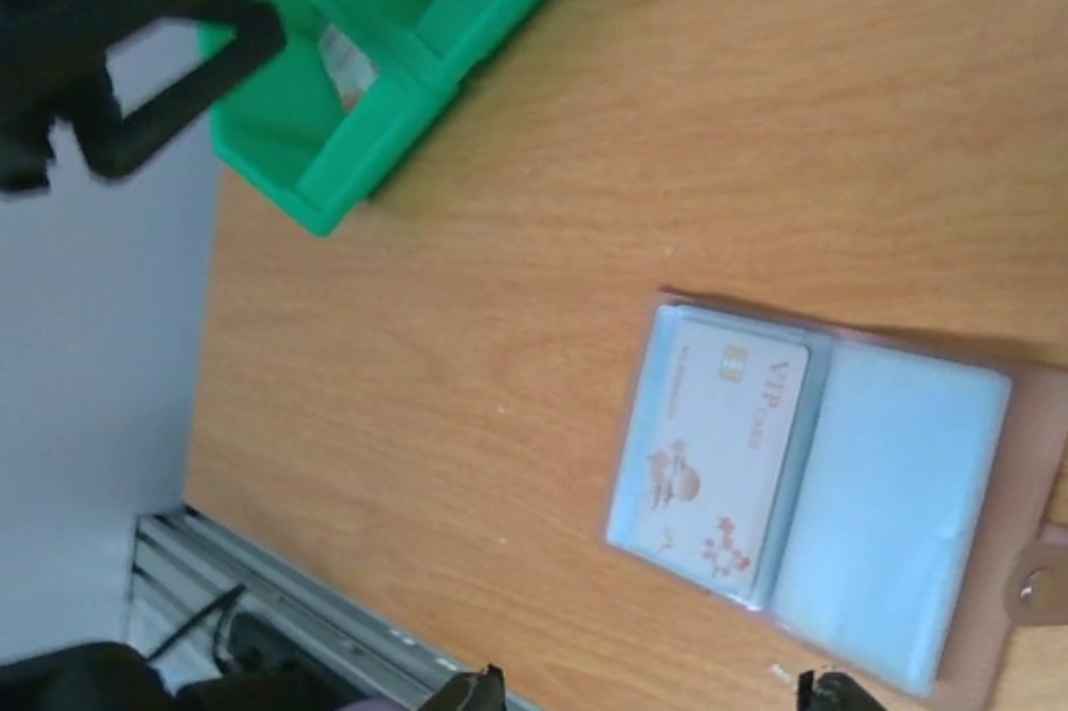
The length of the pale credit card is what? I need it in mm. A rough figure will do. Leave out the unit.
Answer: 86
how far away is the pale credit card from the camera in this shot
I need it in mm. A rough figure will do. Leave out the unit.
Answer: 278
